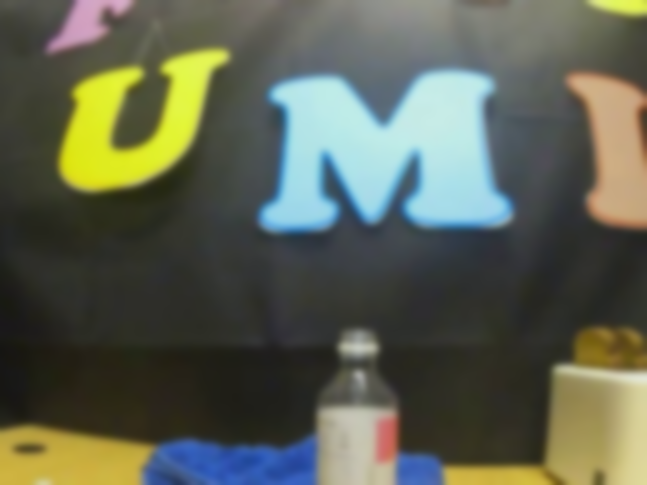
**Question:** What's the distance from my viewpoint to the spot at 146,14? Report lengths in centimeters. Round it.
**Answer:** Looks like 86 cm.

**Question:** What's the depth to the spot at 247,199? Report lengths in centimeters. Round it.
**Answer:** About 71 cm.

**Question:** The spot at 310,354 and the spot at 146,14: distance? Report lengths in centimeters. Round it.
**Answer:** Looks like 85 cm.

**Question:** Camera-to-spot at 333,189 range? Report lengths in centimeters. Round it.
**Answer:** 69 cm from the camera.

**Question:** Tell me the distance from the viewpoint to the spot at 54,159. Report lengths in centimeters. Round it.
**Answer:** I'd say 78 cm.

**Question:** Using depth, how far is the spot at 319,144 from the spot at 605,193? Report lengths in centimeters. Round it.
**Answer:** Around 43 cm.

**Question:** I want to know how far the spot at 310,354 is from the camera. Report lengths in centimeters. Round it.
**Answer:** I'd say 63 cm.

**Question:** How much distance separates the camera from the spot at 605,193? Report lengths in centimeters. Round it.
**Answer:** The depth is 62 cm.

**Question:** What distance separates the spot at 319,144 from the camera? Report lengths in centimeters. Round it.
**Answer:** It's about 71 cm away.

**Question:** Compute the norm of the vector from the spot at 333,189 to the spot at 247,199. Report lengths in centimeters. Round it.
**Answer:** Approximately 13 cm.

